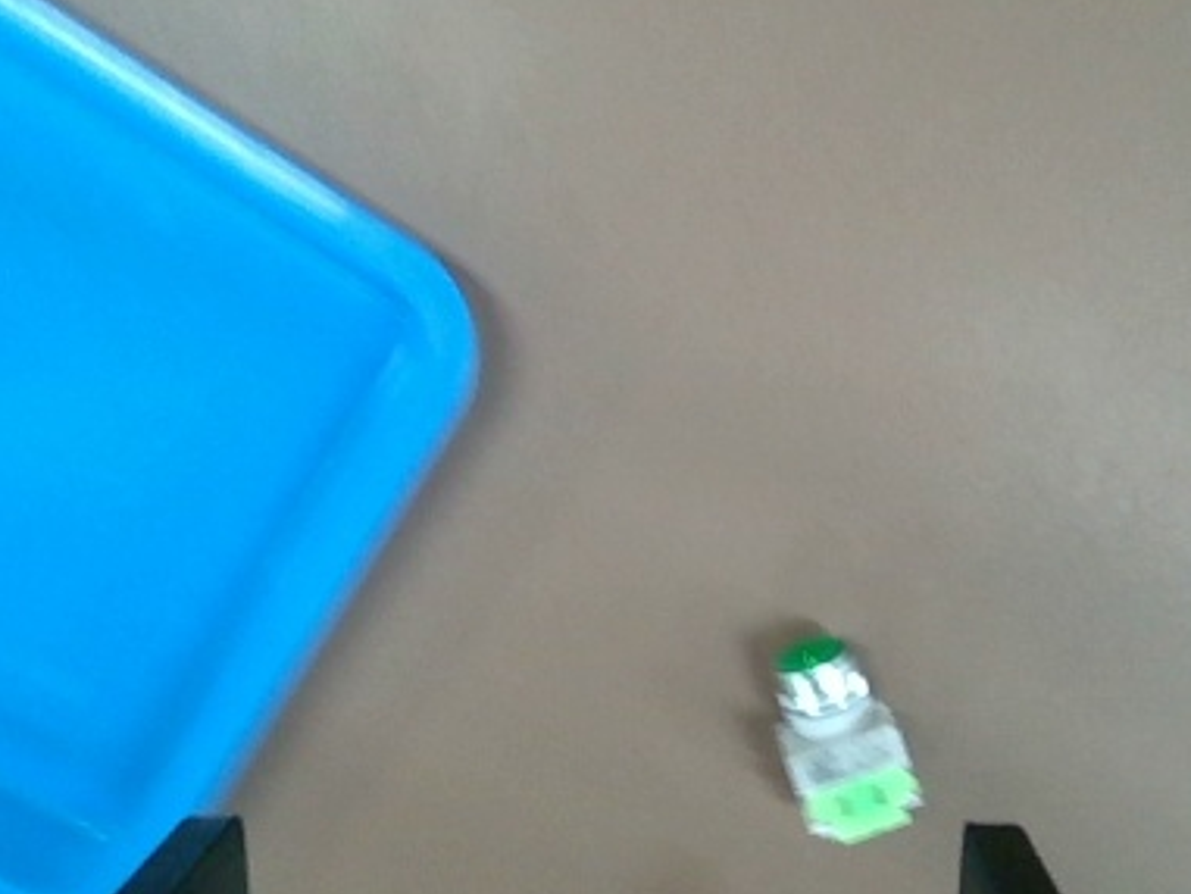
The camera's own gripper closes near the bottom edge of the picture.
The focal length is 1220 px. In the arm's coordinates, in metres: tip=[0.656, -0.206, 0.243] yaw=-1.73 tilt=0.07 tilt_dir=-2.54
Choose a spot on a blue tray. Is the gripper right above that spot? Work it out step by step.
Blue tray: pixel (60, 401)
Going straight down, the gripper lands at: (615, 517)
Error right in the image ≈ -0.180 m
Error up in the image ≈ 0.043 m
Image right, in the arm's axes = (cos(yaw), sin(yaw)) = (cos(-1.73), sin(-1.73)) = (-0.159, -0.987)
Image up, in the arm's axes = (-sin(yaw), cos(yaw)) = (0.987, -0.159)
Move = error right * image right + error up * image up = -0.180 * (-0.159, -0.987) + 0.043 * (0.987, -0.159) = (0.071, 0.171) m
Target = tip + move = (0.656, -0.206) + (0.071, 0.171) = (0.727, -0.035) m
Length of the move = sqrt(0.071^2 + 0.171^2) = 0.185 m
Lined up (within 0.02 m)? 0.185 >= 0.02, so no
